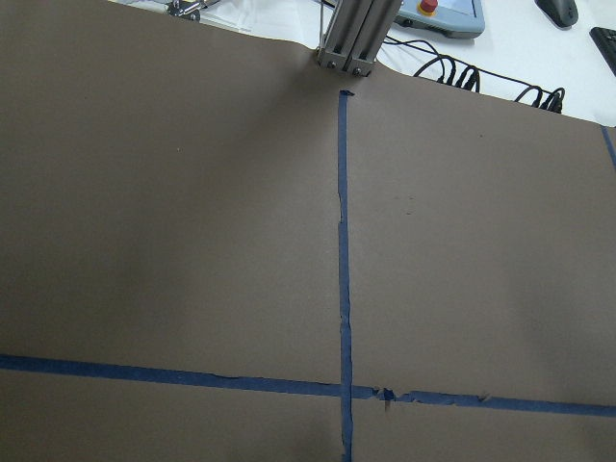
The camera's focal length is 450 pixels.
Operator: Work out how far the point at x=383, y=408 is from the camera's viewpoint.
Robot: approximately 0.374 metres
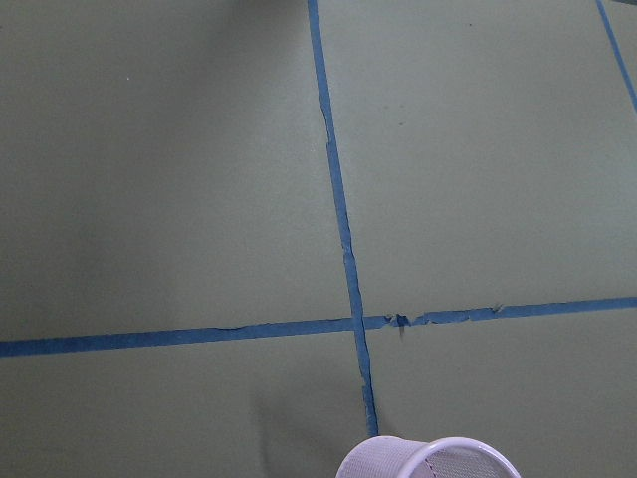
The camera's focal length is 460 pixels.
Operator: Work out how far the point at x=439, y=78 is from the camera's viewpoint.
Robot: approximately 0.479 metres
